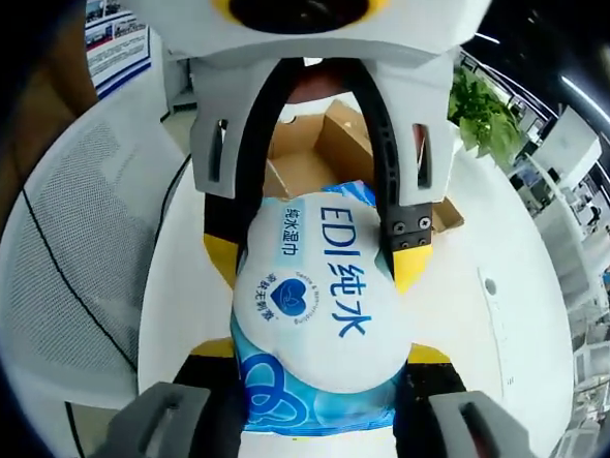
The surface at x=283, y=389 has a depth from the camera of 6 cm.
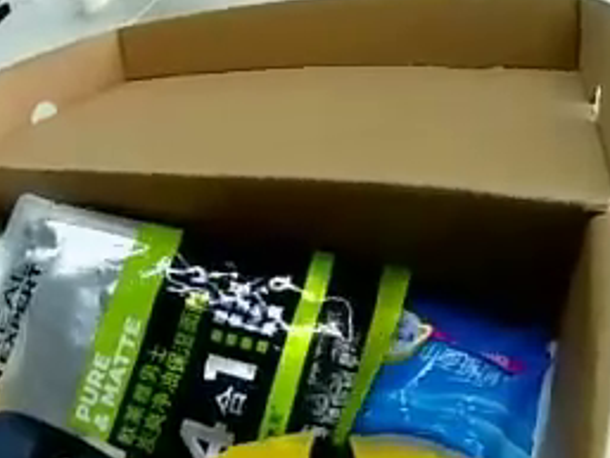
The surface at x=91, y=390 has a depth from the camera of 14 cm.
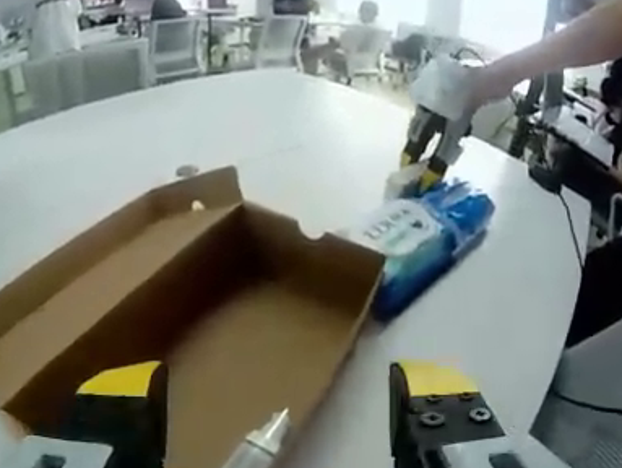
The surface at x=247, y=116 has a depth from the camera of 77 cm.
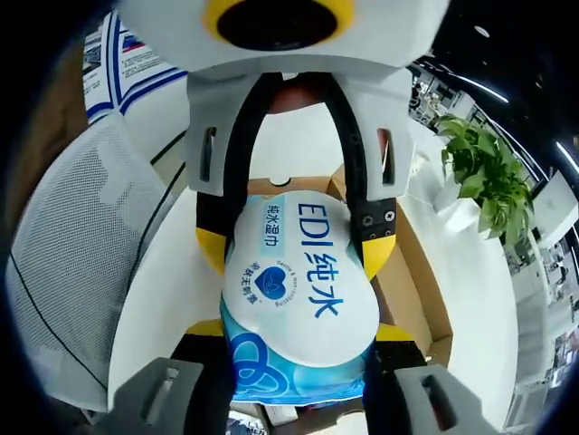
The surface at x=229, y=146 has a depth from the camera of 7 cm.
